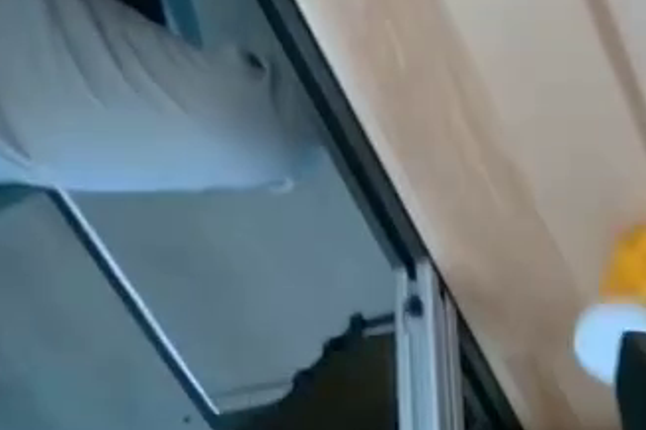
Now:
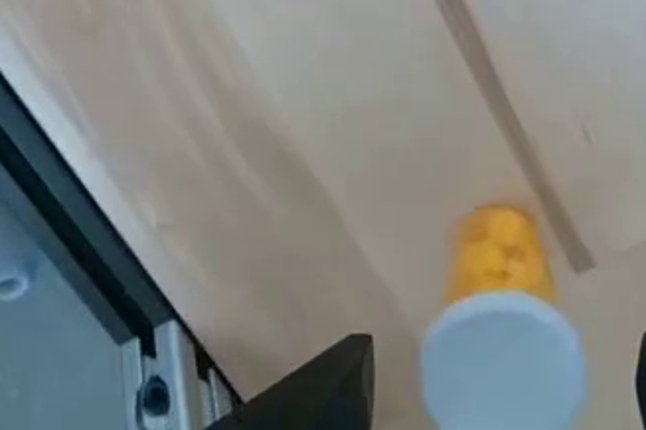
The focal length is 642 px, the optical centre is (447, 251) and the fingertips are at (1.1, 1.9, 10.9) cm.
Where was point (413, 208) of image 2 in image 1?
[592, 217]
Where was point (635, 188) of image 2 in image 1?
out of view
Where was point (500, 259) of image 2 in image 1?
[642, 264]
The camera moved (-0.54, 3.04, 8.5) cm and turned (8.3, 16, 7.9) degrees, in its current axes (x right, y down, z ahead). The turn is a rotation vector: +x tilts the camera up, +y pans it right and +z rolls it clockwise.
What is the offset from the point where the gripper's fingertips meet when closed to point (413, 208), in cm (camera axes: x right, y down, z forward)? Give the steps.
In image 1: (592, 217)
Lens distortion: small
With the camera's turn undone = (592, 217) rotated by (-8.3, -16, -7.9) degrees = (411, 303)
Shift in y = 303 − 208 = 95 px
Pixels from centre = 303 − 251 = 52 px
Depth = (focal length × move down − pixels from centre × move ahead) / shift = (642 × 3.04 − 52 × 8.5) / 95 = (1951.68 − 442) / 95 = 1509.68 / 95 = 15.9 cm
Right of the camera = (x − centre x) × depth / focal length = (413 − 447) × 15.9 / 642 = -0.8 cm
Down from the camera = (y − centre y) × depth / focal length = (208 − 251) × 15.9 / 642 = -1.1 cm
Offset = (right, down, depth) − fingertips = (-0.8, -1.1, 15.9) − (1.1, 1.9, 10.9) = (-1.9, -3.0, 5.0) cm
Between the fingers? no
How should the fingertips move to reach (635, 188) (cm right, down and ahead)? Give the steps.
In image 1: out of view, so can't triangulate
Depth by eye ≈ 14.7 cm
Right of the camera = (x − centre x) × depth / focal length = (635 − 447) × 14.7 / 642 = 4.3 cm
Down from the camera = (y − centre y) × depth / focal length = (188 − 251) × 14.7 / 642 = -1.4 cm
Offset = (right, down, depth) − fingertips = (4.3, -1.4, 14.7) − (1.1, 1.9, 10.9) = (3.2, -3.3, 3.8) cm
Between the fingers? no
